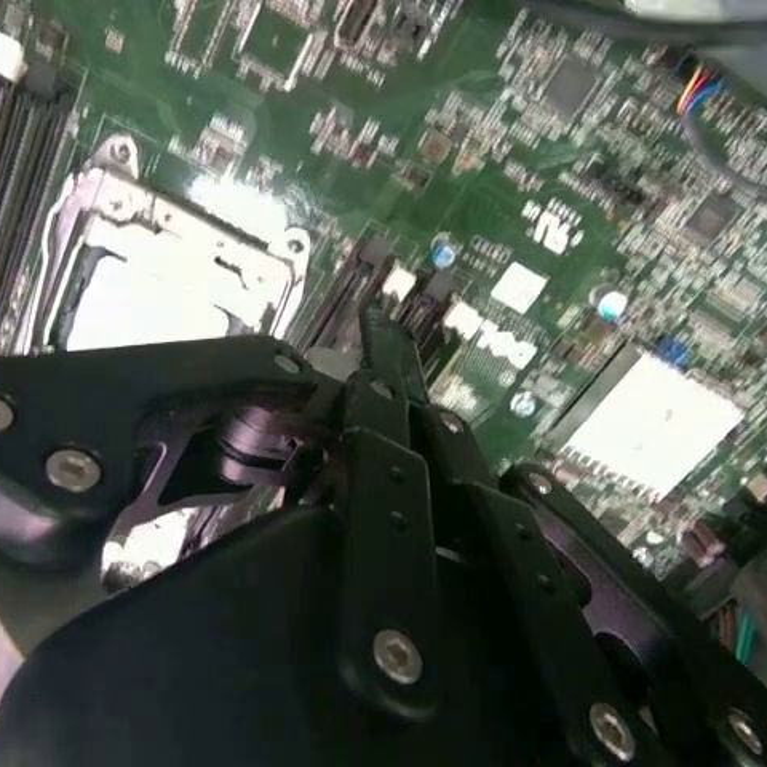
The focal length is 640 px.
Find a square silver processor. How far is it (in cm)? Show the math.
Position in the image: (646, 424)
Edges: (608, 472), (686, 376)
Size in the image = √((686 - 608)² + (472 - 376)²) = 124 px
Actual size ≈ 4.1 cm
Distance from the camera = focal length · actual size / size in the image = 640 · 4.1 / 124 = 21.2 cm
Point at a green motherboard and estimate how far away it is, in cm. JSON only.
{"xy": [643, 336], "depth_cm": 20.3}
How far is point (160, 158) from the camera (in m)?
0.180
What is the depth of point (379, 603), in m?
0.070
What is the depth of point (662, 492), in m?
0.218
